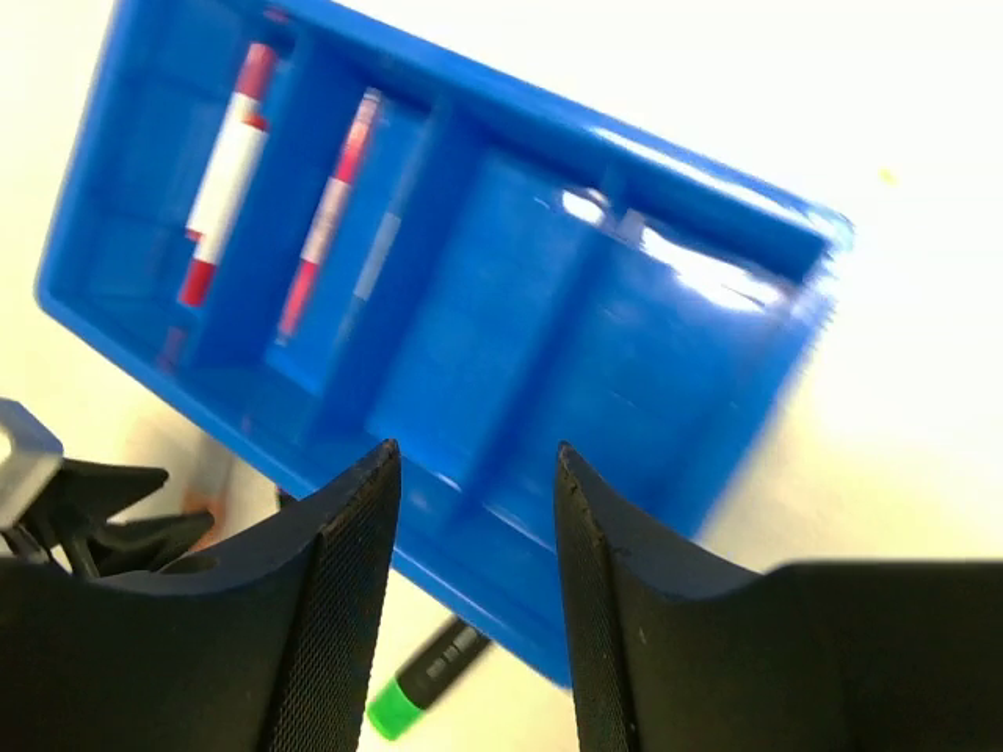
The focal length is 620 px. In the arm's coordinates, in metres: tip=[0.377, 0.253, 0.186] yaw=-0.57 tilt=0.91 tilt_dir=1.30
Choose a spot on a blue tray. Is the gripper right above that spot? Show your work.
Blue tray: at (544, 274)
Going straight down, the gripper lands at: (607, 409)
Gap right in the image ≈ -0.032 m
Gap up in the image ≈ 0.067 m
Image right, in the arm's axes = (cos(yaw), sin(yaw)) = (cos(-0.57), sin(-0.57)) = (0.842, -0.540)
Image up, in the arm's axes = (-sin(yaw), cos(yaw)) = (0.540, 0.842)
Move = gap right × image right + gap up × image up = -0.032 × (0.842, -0.540) + 0.067 × (0.540, 0.842) = (0.009, 0.074) m
New position = tip + move = (0.377, 0.253) + (0.009, 0.074) = (0.386, 0.327) m
Length of the move = √(0.009² + 0.074²) = 0.075 m
Lined up (within 0.02 m)? 0.075 ≥ 0.02, so no
